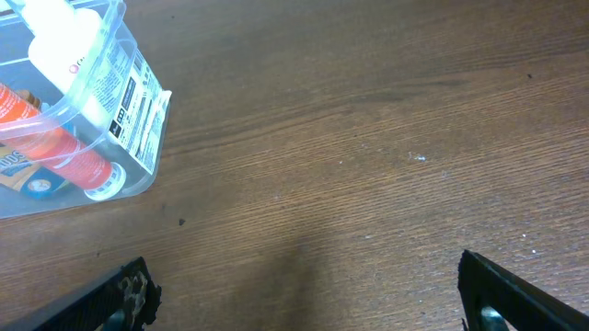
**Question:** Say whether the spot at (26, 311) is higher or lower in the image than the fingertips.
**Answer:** lower

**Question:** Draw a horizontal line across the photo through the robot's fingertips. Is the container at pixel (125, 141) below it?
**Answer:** no

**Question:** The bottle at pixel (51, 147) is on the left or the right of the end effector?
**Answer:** left

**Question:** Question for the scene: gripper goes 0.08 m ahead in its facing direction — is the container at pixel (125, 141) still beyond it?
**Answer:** yes

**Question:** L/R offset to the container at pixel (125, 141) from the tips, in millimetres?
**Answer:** 117 mm to the left

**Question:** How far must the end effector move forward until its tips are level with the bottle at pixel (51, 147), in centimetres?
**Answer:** 9.6 cm

